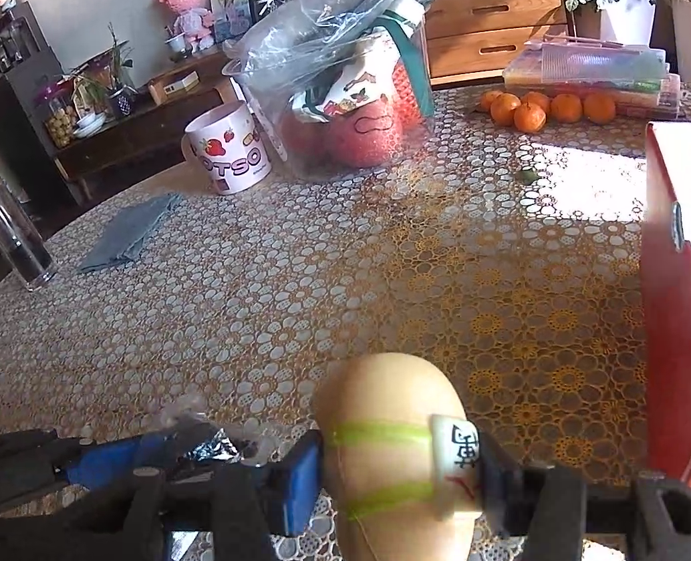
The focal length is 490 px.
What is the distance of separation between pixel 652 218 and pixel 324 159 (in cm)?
36.2

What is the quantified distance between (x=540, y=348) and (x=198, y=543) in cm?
23.3

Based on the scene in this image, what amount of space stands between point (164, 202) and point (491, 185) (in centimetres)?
42.8

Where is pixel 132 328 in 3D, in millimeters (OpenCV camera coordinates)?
(-205, 42, 446)

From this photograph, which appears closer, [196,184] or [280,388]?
[280,388]

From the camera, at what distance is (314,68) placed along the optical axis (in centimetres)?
47.8

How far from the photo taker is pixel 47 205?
265.9 centimetres

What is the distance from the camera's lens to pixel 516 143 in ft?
1.564

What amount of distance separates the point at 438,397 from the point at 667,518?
69mm

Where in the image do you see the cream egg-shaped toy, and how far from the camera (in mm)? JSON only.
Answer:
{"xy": [391, 405], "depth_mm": 119}

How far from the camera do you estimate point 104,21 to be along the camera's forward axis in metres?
2.077

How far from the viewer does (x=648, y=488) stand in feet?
0.232

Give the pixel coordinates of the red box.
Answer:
(672, 338)

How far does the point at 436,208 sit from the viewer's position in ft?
1.405

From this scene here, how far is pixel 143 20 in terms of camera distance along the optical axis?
204.2 centimetres

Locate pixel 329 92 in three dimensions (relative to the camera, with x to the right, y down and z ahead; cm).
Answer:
(-1.9, -19.0, 48.0)

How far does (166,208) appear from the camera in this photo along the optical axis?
62.2 cm

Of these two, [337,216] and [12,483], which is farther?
[337,216]

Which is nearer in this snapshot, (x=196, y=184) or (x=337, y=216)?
(x=337, y=216)
